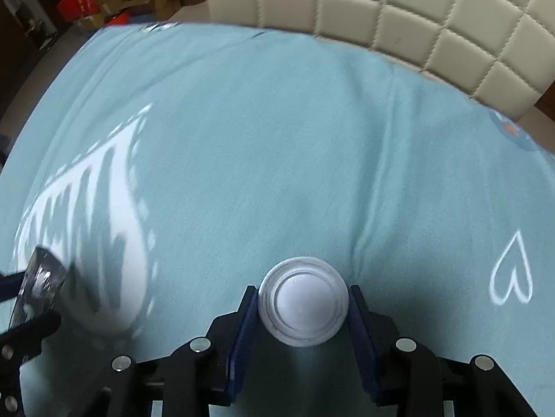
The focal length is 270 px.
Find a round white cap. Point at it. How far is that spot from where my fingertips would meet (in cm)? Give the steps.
Where the fingertips would meet: at (304, 305), depth ≈ 12.9 cm
Round white cap: at (302, 307), depth ≈ 12.6 cm
Forward = object depth − fingertip depth = 12.6 − 12.9 = -0.3 cm
Right of the fingertips ≈ -0.1 cm
Down from the fingertips ≈ 0.0 cm
Straight-line distance = √(forward² + right² + down²) = √((-0.3)² + (-0.1)² + 0.0²) = 0.3 cm
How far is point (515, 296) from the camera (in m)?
0.139
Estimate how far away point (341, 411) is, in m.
0.124
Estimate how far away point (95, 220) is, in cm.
14.9
